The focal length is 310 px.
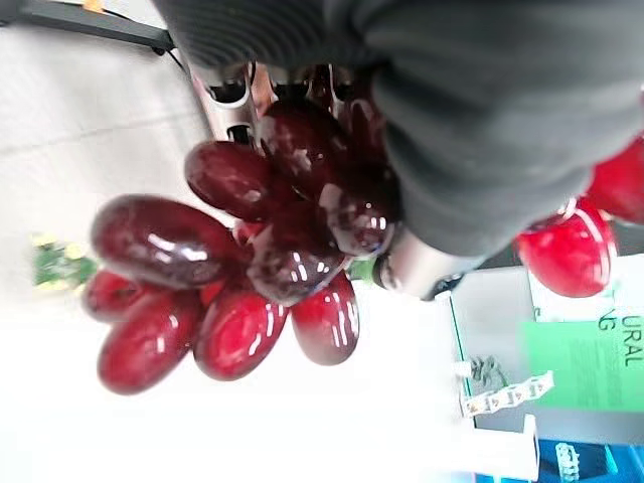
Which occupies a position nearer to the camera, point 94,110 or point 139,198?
point 139,198

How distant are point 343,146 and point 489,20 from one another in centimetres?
5.8

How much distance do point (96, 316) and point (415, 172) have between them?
0.109 m

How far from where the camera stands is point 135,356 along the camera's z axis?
93 millimetres

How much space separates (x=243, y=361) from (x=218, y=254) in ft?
0.114

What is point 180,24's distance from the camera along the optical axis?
71 millimetres

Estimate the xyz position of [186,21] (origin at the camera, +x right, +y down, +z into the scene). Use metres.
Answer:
(-0.032, -0.053, 0.070)

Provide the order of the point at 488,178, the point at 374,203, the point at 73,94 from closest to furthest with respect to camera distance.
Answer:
the point at 488,178 < the point at 374,203 < the point at 73,94

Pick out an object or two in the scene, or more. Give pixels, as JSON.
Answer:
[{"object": "red grapes", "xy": [225, 294]}]

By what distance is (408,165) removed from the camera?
6.8 cm

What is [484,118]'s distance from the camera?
0.166 feet

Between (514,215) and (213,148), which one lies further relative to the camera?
(213,148)

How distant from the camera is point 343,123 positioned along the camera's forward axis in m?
0.101

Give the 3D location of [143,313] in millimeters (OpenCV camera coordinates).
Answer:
(-56, 16, 95)

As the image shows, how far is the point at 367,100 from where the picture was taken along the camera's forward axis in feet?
0.281

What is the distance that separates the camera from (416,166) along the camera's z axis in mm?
67

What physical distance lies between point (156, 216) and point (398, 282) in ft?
0.231

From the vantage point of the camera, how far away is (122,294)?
100 mm
